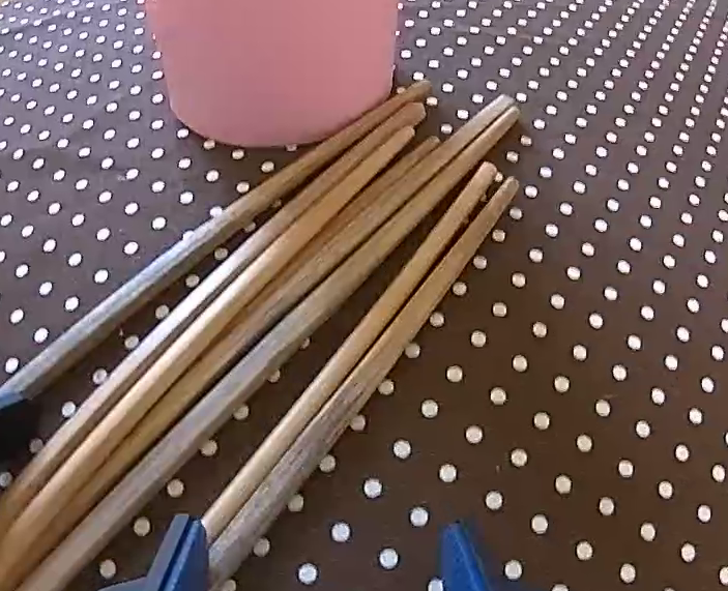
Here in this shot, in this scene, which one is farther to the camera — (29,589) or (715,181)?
(715,181)

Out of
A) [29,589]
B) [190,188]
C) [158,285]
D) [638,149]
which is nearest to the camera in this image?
[29,589]

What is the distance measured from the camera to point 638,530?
0.13m

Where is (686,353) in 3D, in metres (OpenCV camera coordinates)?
(0.090, 0.014, 0.162)

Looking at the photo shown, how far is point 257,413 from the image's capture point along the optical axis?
0.484 ft

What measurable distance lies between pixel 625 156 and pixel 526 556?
14.5 centimetres

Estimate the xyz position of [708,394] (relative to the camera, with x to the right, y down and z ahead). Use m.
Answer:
(0.095, 0.024, 0.155)

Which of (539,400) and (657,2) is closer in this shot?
(539,400)

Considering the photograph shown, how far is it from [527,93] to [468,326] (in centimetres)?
11.1

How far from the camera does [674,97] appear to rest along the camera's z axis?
23.6 cm

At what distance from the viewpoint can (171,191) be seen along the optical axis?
0.19 meters

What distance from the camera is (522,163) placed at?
20.3cm

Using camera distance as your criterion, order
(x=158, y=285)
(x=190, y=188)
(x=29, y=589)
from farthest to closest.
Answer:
(x=190, y=188) > (x=158, y=285) > (x=29, y=589)

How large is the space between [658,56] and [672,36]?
0.03 metres

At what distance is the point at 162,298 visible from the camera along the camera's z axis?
0.17 meters

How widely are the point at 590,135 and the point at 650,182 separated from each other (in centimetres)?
2.8

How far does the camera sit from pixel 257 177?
19.4cm

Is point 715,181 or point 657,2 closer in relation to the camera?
point 715,181

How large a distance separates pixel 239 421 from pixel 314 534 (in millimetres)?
33

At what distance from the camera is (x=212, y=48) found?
0.17 m

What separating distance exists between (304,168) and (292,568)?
0.11 meters

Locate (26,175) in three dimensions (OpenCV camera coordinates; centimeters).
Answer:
(-11.5, -4.4, 19.6)

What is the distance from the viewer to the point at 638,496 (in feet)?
0.45
